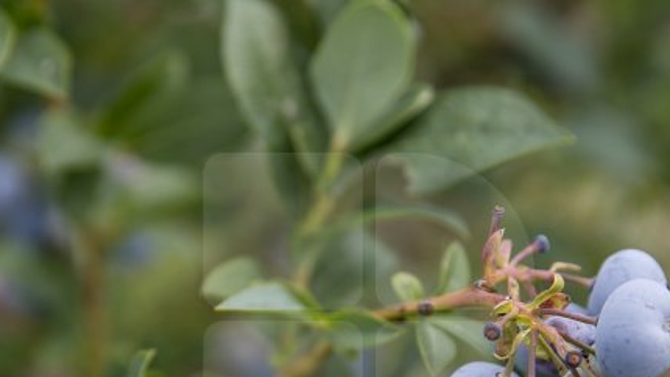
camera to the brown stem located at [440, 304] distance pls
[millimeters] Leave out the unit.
250

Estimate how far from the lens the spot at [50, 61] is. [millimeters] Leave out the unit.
308

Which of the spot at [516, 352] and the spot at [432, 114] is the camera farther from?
spot at [432, 114]

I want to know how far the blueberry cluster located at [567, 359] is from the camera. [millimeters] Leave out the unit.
233

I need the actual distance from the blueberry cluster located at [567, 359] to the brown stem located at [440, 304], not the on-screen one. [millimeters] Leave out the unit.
24

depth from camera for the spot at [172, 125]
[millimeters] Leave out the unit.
339

